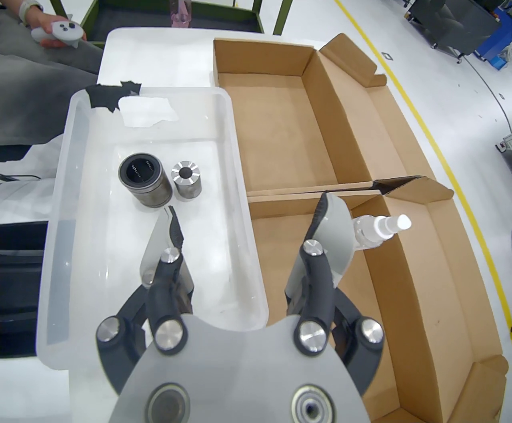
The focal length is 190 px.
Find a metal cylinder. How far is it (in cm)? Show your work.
Location: (141, 172)
Edges: (126, 157), (168, 201)
Span in the image = √((168 − 126)² + (201 − 157)²) = 61 px
Actual span ≈ 7.8 cm
Distance from the camera = focal length × actual span ÷ span in the image = 190 × 7.8 ÷ 61 = 24.3 cm
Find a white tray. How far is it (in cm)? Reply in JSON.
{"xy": [100, 229], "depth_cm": 26.5}
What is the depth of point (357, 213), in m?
0.327
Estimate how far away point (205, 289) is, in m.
0.264
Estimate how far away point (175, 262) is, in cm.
8.5
